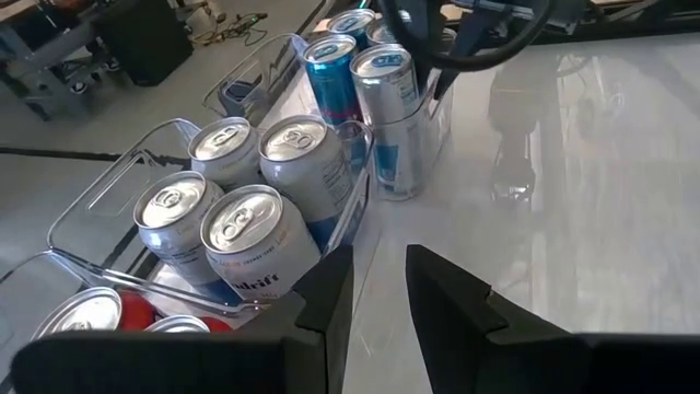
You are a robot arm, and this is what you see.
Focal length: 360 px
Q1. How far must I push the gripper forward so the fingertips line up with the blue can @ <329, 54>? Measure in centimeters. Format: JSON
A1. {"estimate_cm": 25.6}

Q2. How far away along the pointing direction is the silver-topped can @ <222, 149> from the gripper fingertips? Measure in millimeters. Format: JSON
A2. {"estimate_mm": 178}

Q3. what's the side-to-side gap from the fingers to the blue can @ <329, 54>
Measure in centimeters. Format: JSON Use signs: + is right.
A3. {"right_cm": -3.2}

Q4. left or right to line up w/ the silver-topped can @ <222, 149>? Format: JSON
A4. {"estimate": "left"}

